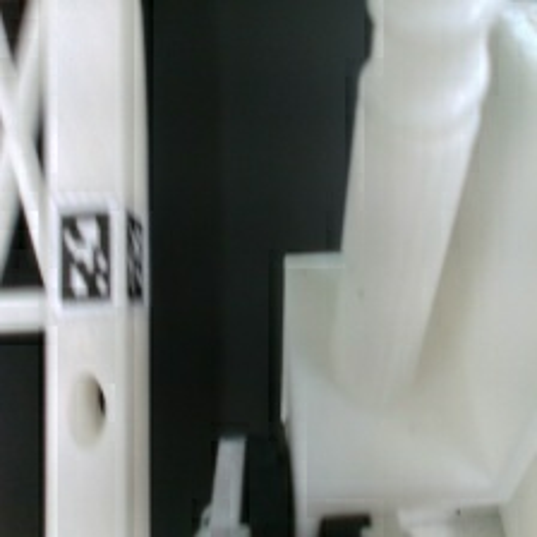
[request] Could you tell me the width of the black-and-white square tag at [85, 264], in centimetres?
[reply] About 1.8 cm across.
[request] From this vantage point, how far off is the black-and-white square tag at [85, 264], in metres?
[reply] 0.147 m, roughly.
